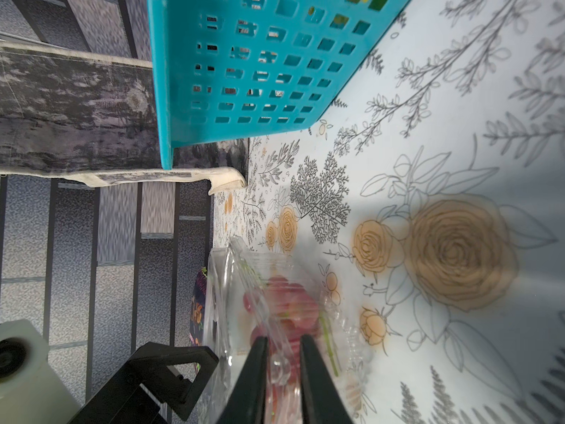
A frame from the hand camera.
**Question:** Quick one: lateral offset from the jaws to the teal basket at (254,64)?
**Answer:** 0.5 in left

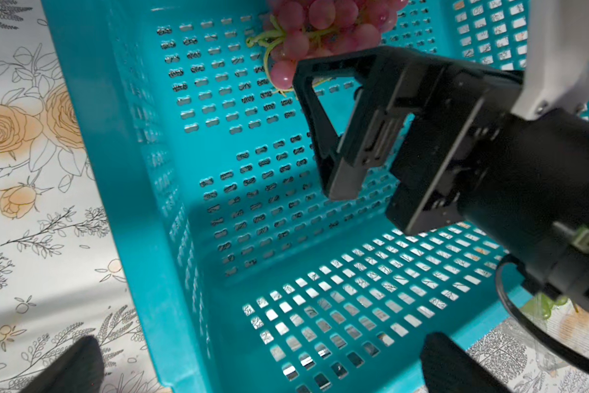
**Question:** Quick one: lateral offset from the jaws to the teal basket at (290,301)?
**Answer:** 0.8 in right

